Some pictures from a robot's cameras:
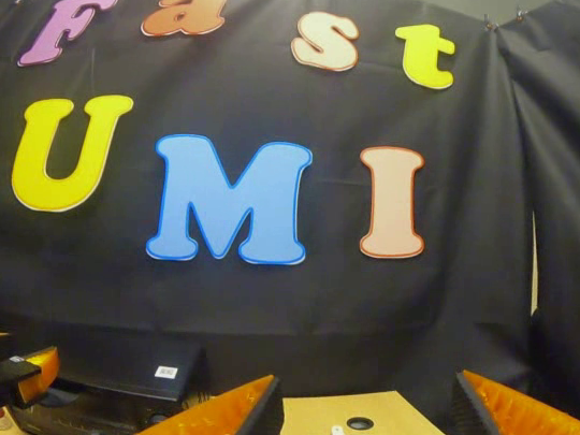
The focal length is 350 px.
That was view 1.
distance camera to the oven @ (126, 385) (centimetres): 37
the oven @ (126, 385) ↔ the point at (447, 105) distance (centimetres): 105
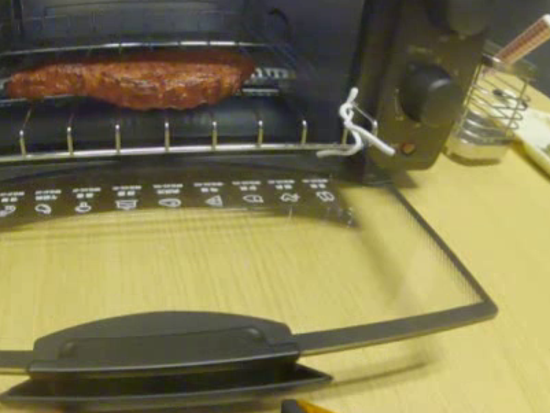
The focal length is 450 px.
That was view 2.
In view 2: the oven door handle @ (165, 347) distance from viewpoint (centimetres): 13
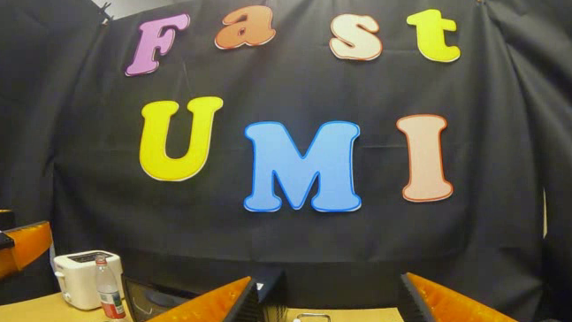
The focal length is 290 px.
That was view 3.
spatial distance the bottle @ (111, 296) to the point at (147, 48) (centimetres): 109
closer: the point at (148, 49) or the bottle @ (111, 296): bottle @ (111, 296)
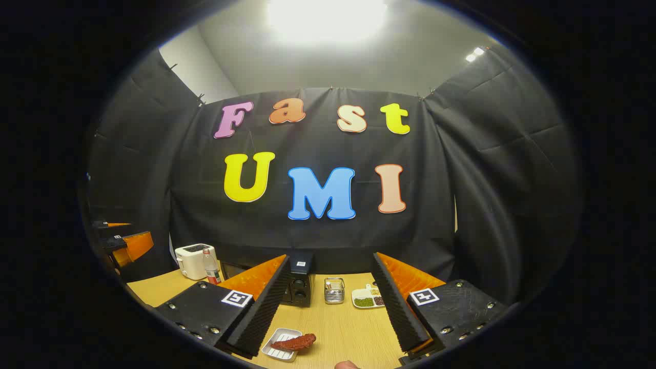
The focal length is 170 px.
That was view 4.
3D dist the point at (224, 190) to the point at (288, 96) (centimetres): 88
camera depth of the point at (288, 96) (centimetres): 104
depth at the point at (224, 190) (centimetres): 83
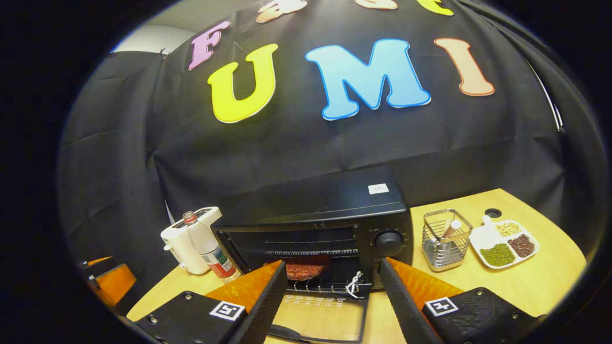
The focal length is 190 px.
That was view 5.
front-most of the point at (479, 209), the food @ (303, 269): food @ (303, 269)
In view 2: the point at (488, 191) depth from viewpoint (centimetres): 34
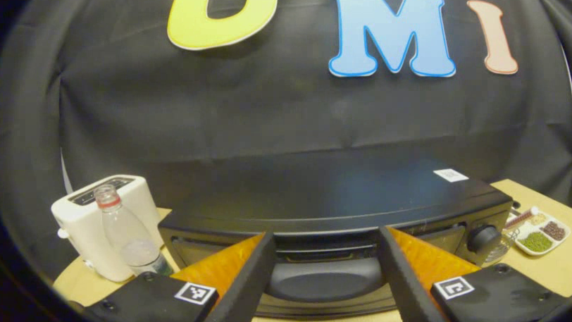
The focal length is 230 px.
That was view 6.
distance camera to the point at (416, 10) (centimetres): 40
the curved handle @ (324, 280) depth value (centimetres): 12
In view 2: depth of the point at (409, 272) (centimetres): 24
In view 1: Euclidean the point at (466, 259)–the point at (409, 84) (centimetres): 58
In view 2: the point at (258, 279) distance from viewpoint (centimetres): 22
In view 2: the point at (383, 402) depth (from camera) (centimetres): 17
